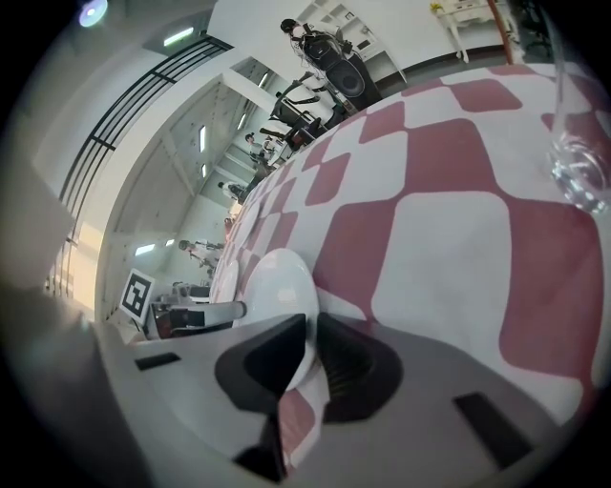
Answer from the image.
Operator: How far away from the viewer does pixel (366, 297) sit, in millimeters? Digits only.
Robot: 89
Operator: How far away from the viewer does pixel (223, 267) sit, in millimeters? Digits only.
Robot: 509
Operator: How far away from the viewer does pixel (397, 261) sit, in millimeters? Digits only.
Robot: 83
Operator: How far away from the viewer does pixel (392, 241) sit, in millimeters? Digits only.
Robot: 89
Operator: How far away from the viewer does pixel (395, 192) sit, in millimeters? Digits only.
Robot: 100
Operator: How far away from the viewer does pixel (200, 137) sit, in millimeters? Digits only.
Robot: 2522
